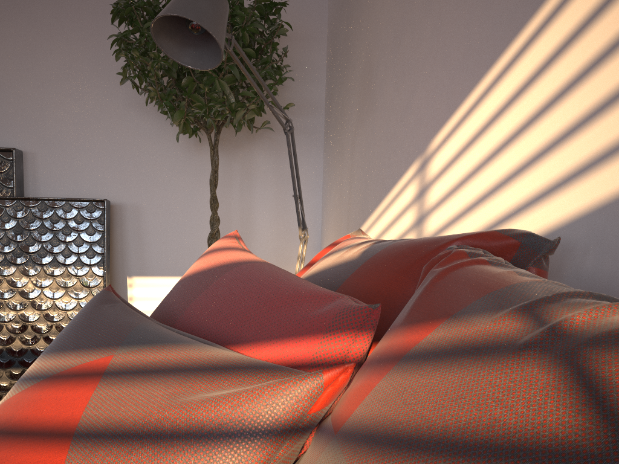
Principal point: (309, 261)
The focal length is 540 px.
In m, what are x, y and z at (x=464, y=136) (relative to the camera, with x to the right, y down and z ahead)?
(0.33, -0.27, 1.14)

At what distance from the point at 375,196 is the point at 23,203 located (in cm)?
170

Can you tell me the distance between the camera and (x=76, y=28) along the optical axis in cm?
258

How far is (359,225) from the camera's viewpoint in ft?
6.72

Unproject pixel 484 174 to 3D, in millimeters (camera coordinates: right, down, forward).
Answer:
(343, -171, 1048)

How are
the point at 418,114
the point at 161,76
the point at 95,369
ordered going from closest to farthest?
1. the point at 95,369
2. the point at 418,114
3. the point at 161,76

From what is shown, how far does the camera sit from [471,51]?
1110 millimetres

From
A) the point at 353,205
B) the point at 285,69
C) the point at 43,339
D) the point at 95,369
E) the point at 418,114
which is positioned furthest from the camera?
the point at 285,69

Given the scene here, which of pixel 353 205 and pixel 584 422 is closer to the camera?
pixel 584 422

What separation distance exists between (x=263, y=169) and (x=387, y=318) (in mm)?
2134

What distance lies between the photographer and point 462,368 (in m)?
0.41

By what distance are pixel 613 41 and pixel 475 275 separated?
1.30 ft

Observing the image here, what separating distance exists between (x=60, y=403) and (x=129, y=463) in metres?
0.17

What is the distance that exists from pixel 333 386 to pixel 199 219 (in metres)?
2.36

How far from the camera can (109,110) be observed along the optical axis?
265cm

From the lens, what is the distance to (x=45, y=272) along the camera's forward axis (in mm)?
2514

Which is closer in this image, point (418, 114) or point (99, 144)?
point (418, 114)

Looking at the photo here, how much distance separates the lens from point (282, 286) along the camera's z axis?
0.76 m

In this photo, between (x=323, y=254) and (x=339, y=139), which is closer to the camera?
(x=323, y=254)

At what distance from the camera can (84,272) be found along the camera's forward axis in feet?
8.34

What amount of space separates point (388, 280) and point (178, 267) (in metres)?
2.15

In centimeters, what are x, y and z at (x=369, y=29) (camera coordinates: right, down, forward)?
(22, -83, 192)

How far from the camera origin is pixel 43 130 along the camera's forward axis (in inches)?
103
